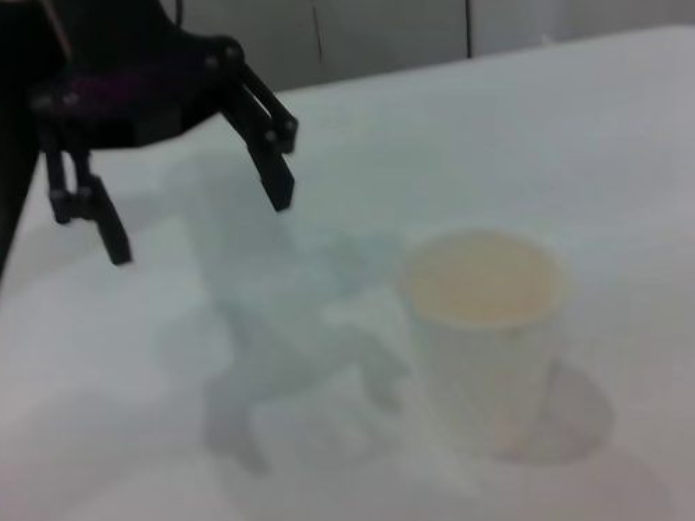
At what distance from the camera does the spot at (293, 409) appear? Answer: 42.4cm
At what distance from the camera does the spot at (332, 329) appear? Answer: 47.3cm
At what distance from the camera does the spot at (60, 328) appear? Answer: 49.3cm
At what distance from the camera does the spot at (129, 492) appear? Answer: 38.8cm
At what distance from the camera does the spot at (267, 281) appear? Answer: 51.5cm
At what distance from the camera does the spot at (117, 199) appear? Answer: 61.2cm
